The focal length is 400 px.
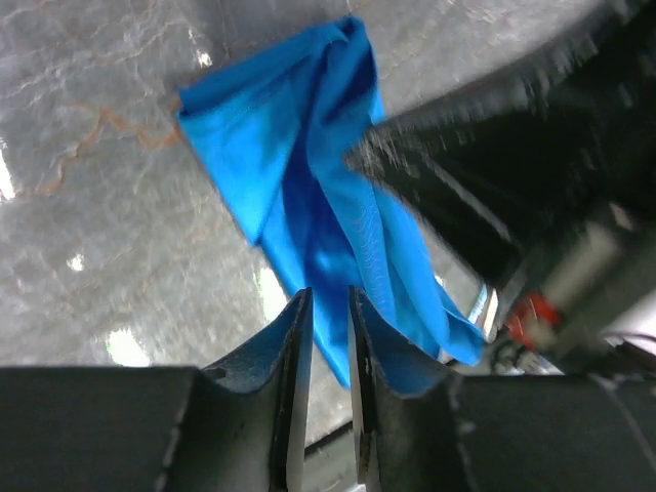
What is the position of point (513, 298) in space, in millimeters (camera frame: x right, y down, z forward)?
(52, 15, 117)

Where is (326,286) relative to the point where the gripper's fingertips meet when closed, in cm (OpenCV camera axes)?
(-0.3, 0.5, 10.2)

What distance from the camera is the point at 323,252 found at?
23.7 cm

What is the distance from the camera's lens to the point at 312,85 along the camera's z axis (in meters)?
0.18

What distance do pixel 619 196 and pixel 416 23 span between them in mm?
155

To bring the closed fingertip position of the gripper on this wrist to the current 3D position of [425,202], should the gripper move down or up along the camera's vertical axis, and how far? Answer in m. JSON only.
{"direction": "up", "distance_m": 0.035}

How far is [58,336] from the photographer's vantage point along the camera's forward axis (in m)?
0.19

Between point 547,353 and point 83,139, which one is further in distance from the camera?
point 83,139

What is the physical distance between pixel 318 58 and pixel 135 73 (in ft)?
0.25

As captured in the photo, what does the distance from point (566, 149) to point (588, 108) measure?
11 millimetres

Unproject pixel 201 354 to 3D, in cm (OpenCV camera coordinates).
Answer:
(-7.9, 6.3, 23.8)

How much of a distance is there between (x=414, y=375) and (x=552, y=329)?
5.4 cm

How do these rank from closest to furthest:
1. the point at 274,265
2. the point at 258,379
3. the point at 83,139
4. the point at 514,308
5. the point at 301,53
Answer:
the point at 258,379, the point at 514,308, the point at 83,139, the point at 301,53, the point at 274,265

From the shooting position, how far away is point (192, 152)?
0.574ft

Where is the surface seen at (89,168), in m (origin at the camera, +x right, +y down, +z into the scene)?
(-0.097, -0.031, 0.158)

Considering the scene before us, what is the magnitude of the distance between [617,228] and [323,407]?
300mm

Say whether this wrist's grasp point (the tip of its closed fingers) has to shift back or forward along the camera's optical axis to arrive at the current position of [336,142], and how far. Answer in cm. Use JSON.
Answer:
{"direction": "forward", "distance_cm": 2.8}

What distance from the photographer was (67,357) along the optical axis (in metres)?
0.19

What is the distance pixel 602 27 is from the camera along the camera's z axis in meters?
0.07

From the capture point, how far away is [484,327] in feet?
1.37

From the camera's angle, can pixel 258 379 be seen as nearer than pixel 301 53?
Yes

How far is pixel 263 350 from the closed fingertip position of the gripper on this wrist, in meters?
0.06

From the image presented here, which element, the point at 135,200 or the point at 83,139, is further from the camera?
the point at 135,200

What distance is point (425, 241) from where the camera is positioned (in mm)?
292

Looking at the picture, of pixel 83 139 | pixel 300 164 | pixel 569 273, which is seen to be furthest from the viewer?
pixel 300 164

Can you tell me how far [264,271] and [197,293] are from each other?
0.127 ft

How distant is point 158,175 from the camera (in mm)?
173
